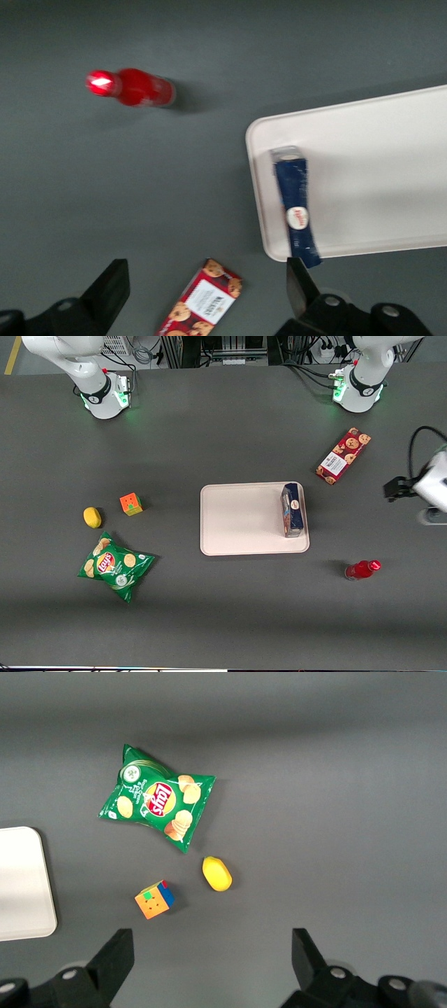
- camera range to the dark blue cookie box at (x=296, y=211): 0.367 metres
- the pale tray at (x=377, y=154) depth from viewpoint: 0.451 metres
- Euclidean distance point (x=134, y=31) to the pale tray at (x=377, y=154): 0.451 metres
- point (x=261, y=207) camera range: 0.482 metres
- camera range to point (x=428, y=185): 0.459 metres
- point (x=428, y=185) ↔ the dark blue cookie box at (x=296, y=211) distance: 0.268 metres
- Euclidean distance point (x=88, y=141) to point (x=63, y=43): 0.165 metres
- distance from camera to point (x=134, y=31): 0.438 metres
